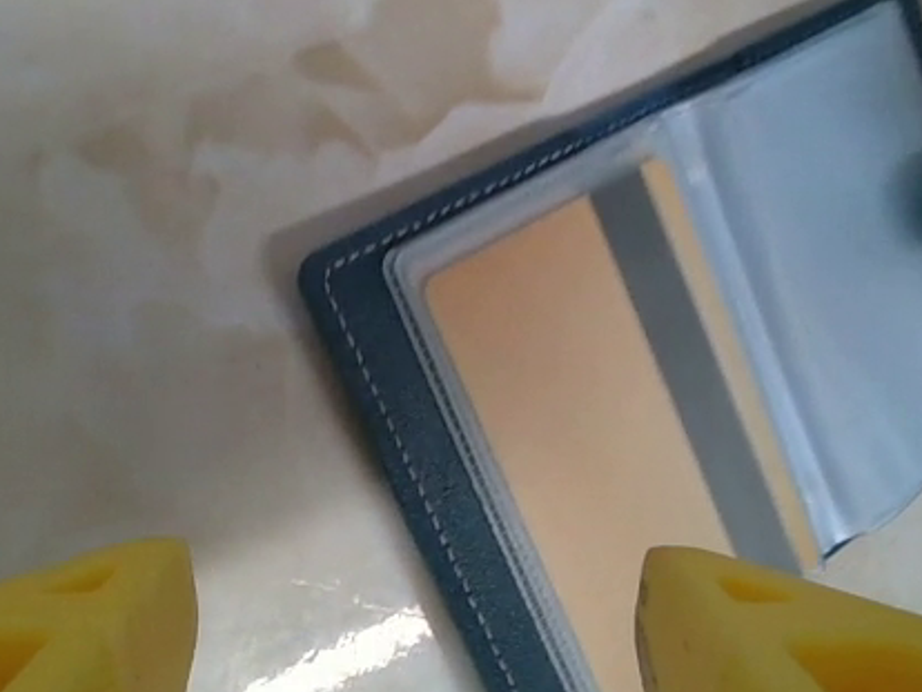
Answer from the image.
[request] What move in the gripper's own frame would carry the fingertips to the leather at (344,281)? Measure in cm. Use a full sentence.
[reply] Expressed in the hand's own frame, the displacement to the leather at (344,281) is 1.1 cm to the left, 1.1 cm up and 4.9 cm forward.
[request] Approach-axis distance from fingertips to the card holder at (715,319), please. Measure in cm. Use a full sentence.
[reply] Ignoring sideways offset, the card holder is ahead of the fingertips along the gripper's axis by 7.3 cm.
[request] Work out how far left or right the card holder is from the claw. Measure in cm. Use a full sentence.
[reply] The lateral move that lines the hand up with the card holder is 5.5 cm to the right.
